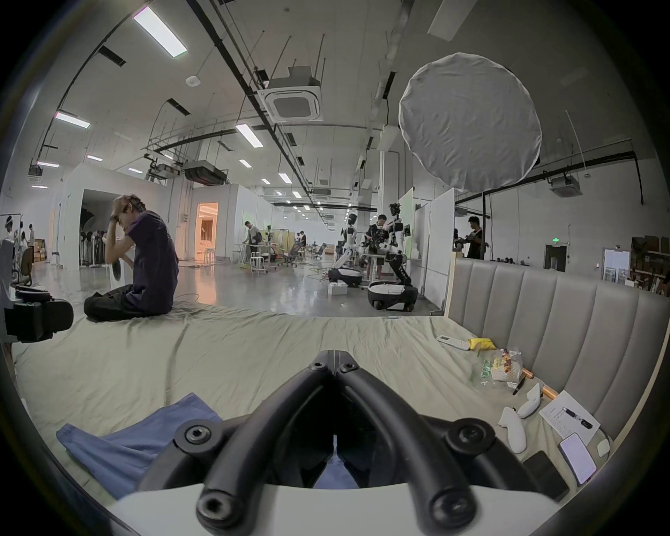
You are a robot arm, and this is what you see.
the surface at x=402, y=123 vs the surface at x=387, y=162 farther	the surface at x=387, y=162
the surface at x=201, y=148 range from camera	17.6 ft
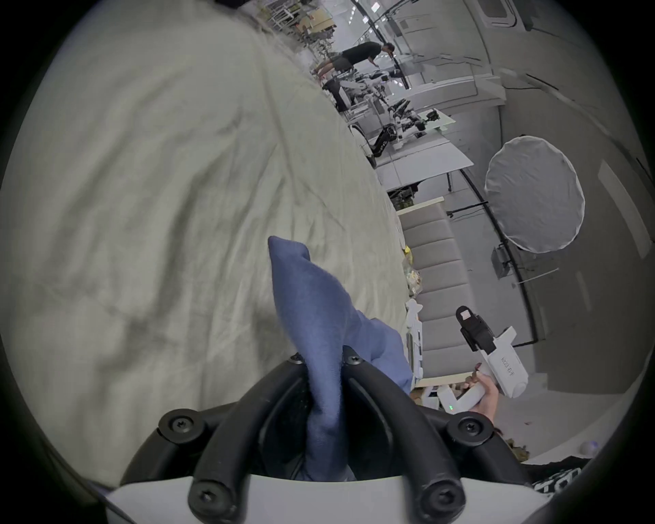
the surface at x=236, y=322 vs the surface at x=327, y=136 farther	the surface at x=327, y=136
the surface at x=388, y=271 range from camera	2.1 ft
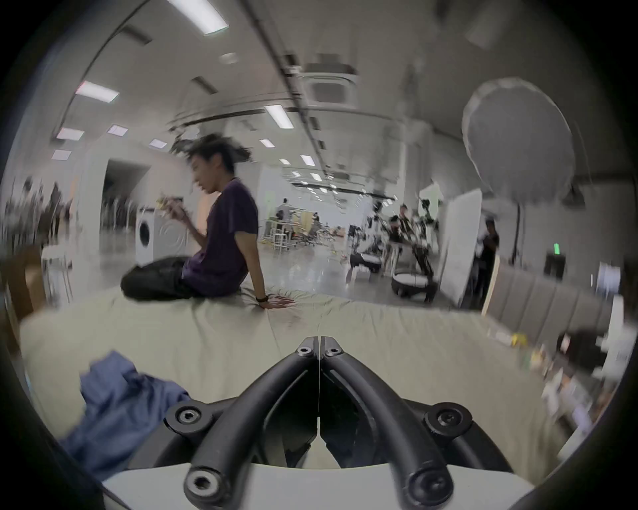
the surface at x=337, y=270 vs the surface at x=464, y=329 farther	the surface at x=337, y=270
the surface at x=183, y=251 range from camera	7.3 ft
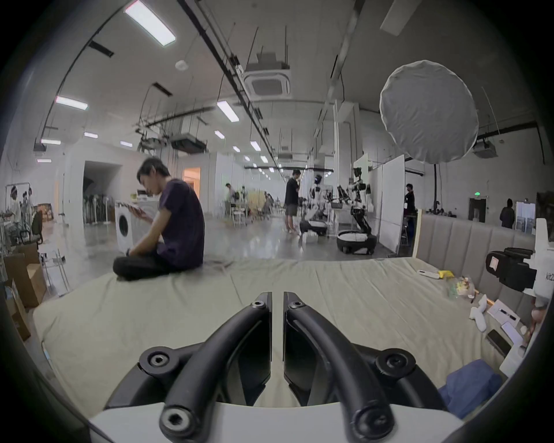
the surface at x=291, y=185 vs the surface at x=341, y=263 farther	the surface at x=291, y=185
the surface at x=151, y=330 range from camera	1.1 ft
